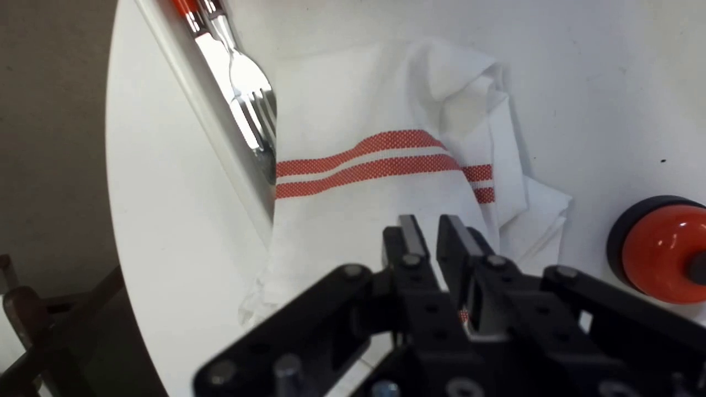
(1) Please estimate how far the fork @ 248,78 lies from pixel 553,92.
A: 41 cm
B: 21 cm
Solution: B
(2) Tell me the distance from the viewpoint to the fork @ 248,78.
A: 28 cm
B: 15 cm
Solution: A
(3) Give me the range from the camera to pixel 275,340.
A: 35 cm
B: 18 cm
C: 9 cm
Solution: C
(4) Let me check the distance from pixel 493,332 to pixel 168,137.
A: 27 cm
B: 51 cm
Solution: A
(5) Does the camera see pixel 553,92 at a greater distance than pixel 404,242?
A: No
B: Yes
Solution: B
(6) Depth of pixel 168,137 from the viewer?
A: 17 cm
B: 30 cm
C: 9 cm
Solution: B
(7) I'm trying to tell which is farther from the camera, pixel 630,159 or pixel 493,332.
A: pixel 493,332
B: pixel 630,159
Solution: B
